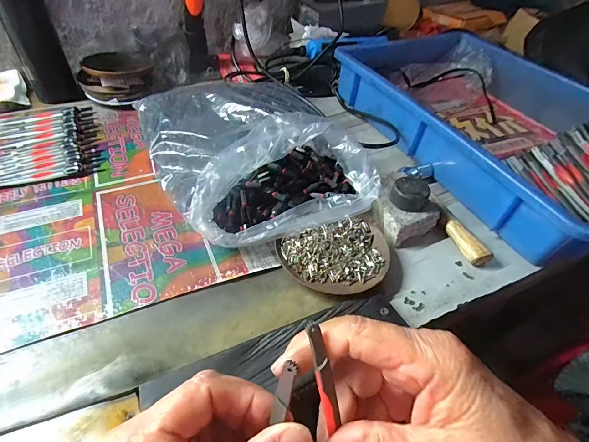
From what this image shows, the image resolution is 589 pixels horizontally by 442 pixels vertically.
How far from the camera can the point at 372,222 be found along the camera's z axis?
39.8 cm

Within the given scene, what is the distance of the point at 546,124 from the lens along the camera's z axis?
0.598 meters

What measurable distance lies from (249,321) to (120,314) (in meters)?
0.119

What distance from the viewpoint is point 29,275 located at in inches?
12.38

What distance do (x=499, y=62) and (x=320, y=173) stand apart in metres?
0.433

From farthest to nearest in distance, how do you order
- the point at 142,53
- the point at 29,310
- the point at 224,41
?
the point at 224,41 > the point at 142,53 > the point at 29,310

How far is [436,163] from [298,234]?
22.8 centimetres

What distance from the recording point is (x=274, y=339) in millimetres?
294

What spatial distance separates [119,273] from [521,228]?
42.1 cm

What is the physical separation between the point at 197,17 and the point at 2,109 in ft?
1.139

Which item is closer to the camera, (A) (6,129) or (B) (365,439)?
(B) (365,439)

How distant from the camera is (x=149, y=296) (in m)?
0.315

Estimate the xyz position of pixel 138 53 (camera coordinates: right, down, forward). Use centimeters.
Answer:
(-28.6, -30.7, 60.0)

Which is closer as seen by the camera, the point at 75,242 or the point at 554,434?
the point at 554,434

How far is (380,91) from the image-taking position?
0.520 m

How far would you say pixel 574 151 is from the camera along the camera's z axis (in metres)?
0.438

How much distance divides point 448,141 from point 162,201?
13.82 inches

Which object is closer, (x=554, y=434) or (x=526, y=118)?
(x=554, y=434)

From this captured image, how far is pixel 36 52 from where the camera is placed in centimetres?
47.3

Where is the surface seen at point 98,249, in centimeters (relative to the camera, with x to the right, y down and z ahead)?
(-20.9, 3.1, 34.5)

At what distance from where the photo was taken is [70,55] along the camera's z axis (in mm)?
560

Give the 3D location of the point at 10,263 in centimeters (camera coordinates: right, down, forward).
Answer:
(-29.0, 4.3, 32.2)

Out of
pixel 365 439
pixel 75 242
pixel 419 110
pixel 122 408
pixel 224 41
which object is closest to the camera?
pixel 365 439
